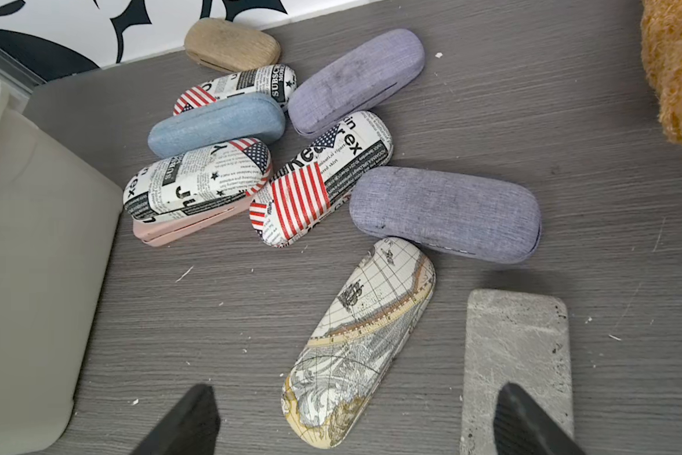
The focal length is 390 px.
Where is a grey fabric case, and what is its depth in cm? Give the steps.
Pixel: (468, 215)
Opposite edges: (352, 191), (540, 230)
Size in pixels = sqrt((540 - 352)^2 + (230 - 191)^2) = 192 px
Actual size ≈ 15.6 cm
Depth = focal length * actual size / size in pixels = 390 * 15.6 / 192 = 31.7 cm
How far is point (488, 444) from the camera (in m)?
0.243
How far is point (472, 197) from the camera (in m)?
0.310
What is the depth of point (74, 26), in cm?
62.3
